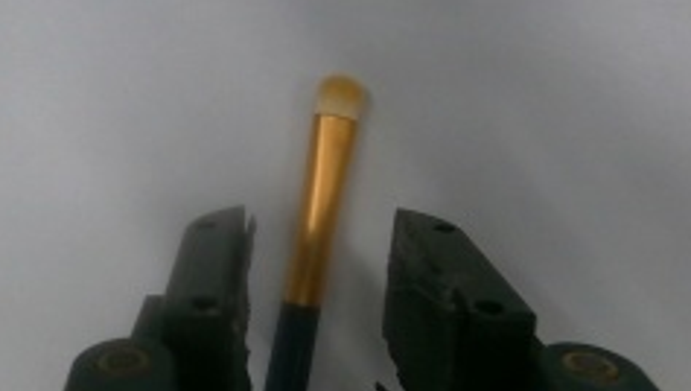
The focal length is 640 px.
Given 4.8 inches, is pixel (450, 304) nearer the camera than that? Yes or no?
Answer: Yes
Given 10 inches, is the thin paintbrush at (336, 132) nearer the camera than that? Yes or no?
Answer: Yes
Given 3 inches, is pixel (482, 226) nearer the camera than that? Yes or no?
Answer: No
Given 8 inches, is pixel (115, 156) nearer the camera than that? Yes or no?
Answer: Yes
